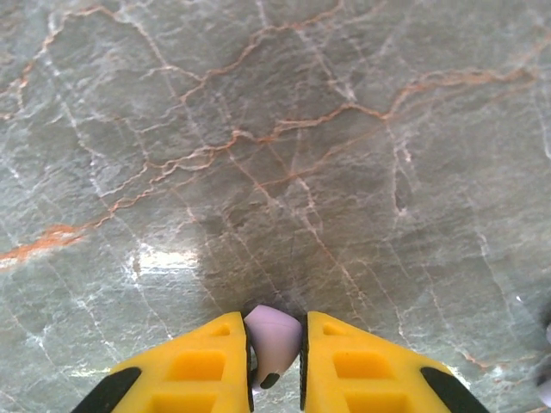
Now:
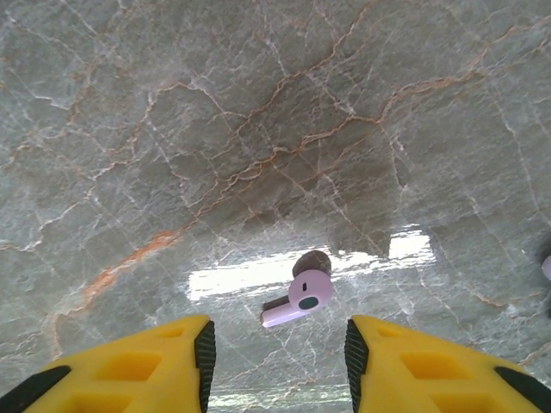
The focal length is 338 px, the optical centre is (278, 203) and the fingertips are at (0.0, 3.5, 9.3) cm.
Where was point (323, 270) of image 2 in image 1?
[279, 304]
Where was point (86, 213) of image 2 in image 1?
out of view
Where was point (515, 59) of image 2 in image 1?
out of view
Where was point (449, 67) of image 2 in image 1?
[494, 57]
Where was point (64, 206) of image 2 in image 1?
out of view
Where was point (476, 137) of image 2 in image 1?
[505, 159]
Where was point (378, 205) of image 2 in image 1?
[364, 229]
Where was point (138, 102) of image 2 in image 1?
[31, 26]
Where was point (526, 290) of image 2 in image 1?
[519, 352]
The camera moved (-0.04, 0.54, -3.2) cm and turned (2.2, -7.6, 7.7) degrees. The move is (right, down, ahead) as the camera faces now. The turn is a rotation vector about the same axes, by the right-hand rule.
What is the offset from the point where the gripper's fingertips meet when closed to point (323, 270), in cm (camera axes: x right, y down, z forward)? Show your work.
Same point in image 1: (279, 304)
Lens distortion: small
With the camera's turn undone = (279, 304) rotated by (-2.2, 7.6, -7.7) degrees = (339, 315)
Disparity in y = 315 - 270 = 45 px
Pixels from centre = 315 - 203 = 112 px
Depth = (focal length * move down - pixels from centre * move ahead) / disparity = (338 * 0.54 - 112 * (-3.2)) / 45 = (182.52 - (-358.4)) / 45 = 540.92 / 45 = 12.0 cm
Right of the camera = (x - centre x) * depth / focal length = (323 - 278) * 12.0 / 338 = 1.6 cm
Down from the camera = (y - centre y) * depth / focal length = (270 - 203) * 12.0 / 338 = 2.4 cm
From the fingertips = (right, down, depth) - fingertips = (1.6, 2.4, 12.0) - (0.0, 3.5, 9.3) = (1.6, -1.1, 2.7) cm
Would closing now pinch that exact spot? no
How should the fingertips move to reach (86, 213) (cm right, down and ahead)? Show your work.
Same point in image 1: out of view, so can't triangulate
Estimated depth ~ 12.6 cm
Right of the camera = (x - centre x) * depth / focal length = (86 - 278) * 12.6 / 338 = -7.2 cm
Down from the camera = (y - centre y) * depth / focal length = (213 - 203) * 12.6 / 338 = 0.4 cm
From the fingertips = (right, down, depth) - fingertips = (-7.2, 0.4, 12.6) - (0.0, 3.5, 9.3) = (-7.2, -3.1, 3.3) cm
Would closing now pinch that exact spot? no
